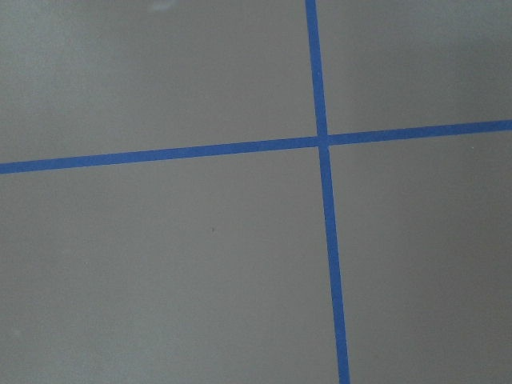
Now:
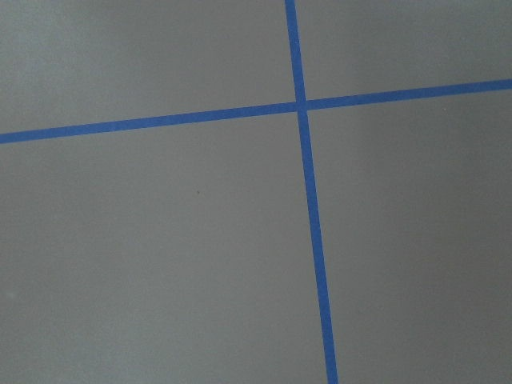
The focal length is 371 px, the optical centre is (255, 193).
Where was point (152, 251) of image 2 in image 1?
[164, 289]
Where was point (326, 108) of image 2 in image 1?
[349, 143]
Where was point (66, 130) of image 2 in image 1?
[77, 160]
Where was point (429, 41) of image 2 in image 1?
[457, 75]
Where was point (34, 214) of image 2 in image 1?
[41, 247]
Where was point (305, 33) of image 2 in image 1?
[328, 64]
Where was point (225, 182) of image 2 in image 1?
[241, 219]
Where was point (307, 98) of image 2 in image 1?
[329, 133]
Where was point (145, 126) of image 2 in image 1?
[159, 157]
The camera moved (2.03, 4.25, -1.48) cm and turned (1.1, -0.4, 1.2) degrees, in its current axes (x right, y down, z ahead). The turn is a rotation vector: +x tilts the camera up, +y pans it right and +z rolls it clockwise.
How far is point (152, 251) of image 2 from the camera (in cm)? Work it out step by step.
Same point in image 1: (164, 289)
Lens distortion: small
Corrected for the turn = (164, 289) rotated by (-1.1, 0.4, -1.2) degrees = (168, 298)
Parallax in y = 298 − 251 = 47 px
Pixels from centre = 298 − 193 = 105 px
Depth = (focal length × move down − pixels from centre × move ahead) / parallax = (371 × 4.25 − 105 × (-1.48)) / 47 = (1576.75 − (-155.4)) / 47 = 1732.15 / 47 = 36.9 cm
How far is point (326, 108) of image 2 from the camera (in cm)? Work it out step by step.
Same point in image 1: (349, 143)
Lens distortion: small
Corrected for the turn = (349, 143) rotated by (-1.1, 0.4, -1.2) degrees = (351, 148)
Parallax in y = 148 − 108 = 40 px
Pixels from centre = 148 − 193 = -45 px
Depth = (focal length × move down − pixels from centre × move ahead) / parallax = (371 × 4.25 − (-45) × (-1.48)) / 40 = (1576.75 − 66.6) / 40 = 1510.15 / 40 = 37.8 cm
